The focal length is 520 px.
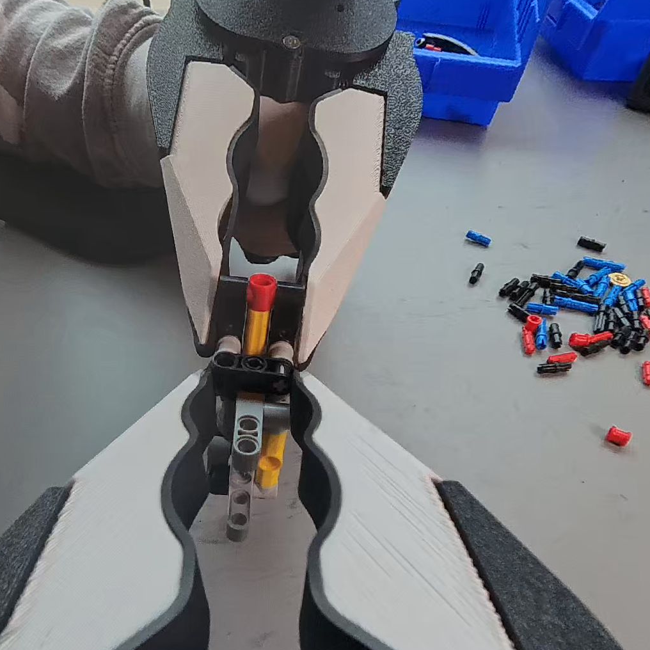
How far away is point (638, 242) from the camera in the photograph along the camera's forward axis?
39.5cm

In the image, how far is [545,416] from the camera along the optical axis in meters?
0.264

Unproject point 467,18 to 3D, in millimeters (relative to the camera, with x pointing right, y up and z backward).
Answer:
(151, 331, -705)

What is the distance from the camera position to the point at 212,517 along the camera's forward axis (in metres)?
0.198

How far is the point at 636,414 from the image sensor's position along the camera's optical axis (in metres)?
0.272

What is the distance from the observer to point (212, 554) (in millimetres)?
185

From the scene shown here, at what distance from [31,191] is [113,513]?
12.58 inches

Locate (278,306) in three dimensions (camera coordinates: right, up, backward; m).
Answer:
(-0.015, 0.003, -0.153)

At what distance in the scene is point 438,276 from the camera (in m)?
0.344

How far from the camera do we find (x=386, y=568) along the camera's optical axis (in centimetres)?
7.4

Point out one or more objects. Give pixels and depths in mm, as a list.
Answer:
- sub-assembly (252, 370): 141 mm
- grey beam (240, 483): 137 mm

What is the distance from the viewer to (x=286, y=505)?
20.7 cm
